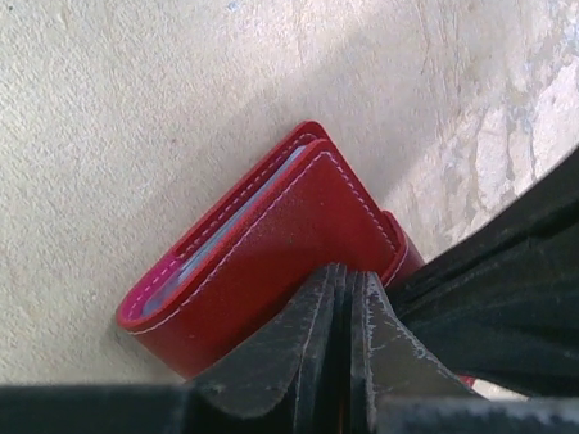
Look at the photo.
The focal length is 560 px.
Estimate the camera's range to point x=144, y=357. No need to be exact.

around 15 cm

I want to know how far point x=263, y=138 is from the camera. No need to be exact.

around 17 cm

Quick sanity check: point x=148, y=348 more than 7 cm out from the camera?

yes

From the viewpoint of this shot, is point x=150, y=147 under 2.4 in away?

no

